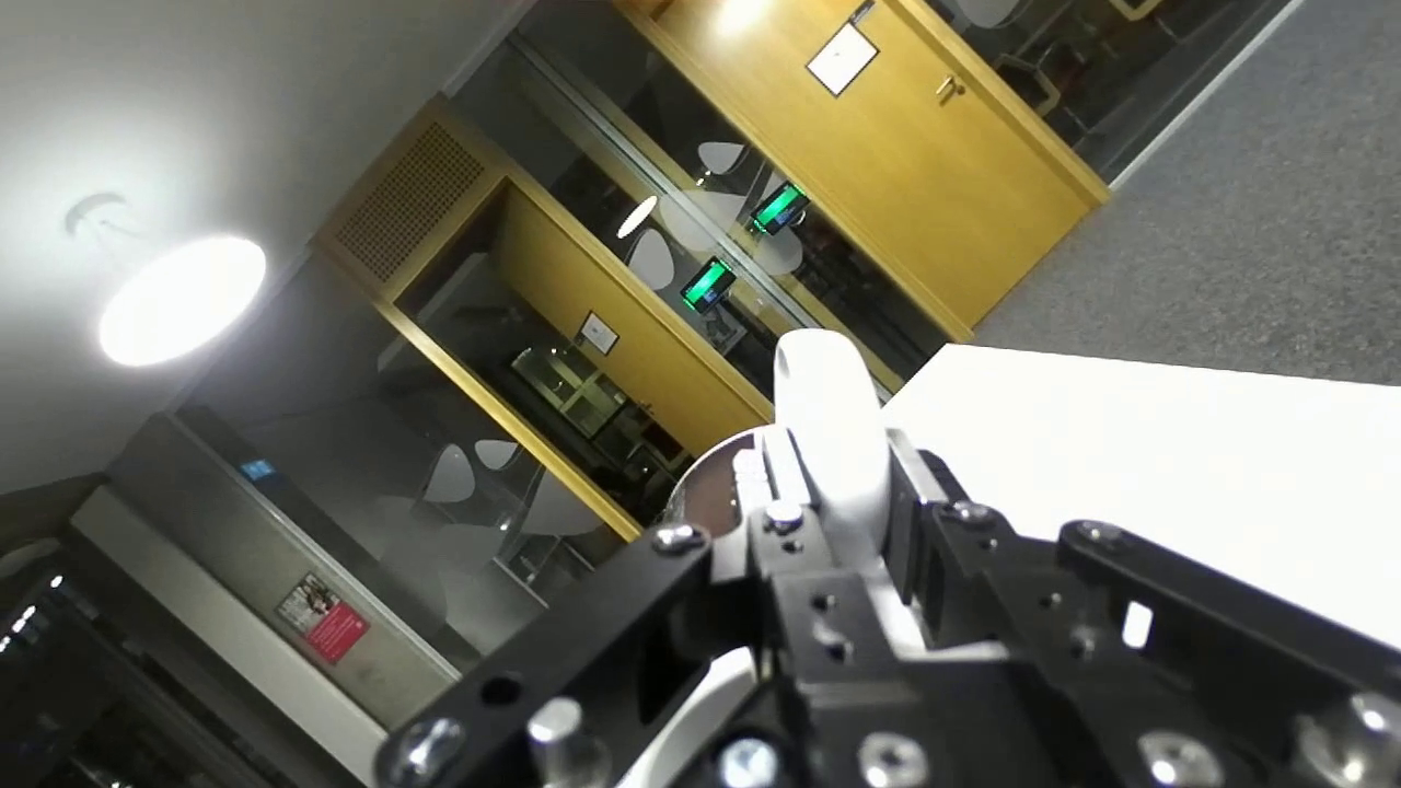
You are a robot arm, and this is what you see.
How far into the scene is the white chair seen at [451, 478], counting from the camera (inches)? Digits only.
161.9
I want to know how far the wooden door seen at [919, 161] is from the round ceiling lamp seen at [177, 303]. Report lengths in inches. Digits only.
133.2
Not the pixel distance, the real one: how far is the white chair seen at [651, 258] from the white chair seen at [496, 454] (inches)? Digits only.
53.8
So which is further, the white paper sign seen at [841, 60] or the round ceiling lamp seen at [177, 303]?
white paper sign
